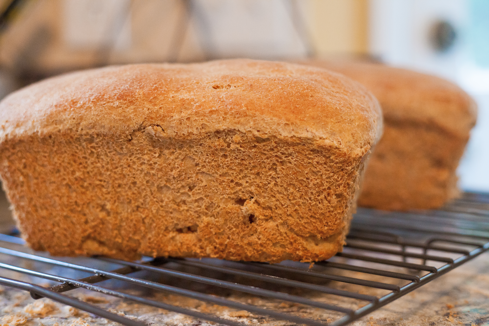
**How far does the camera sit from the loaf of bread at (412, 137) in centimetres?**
47.8 cm

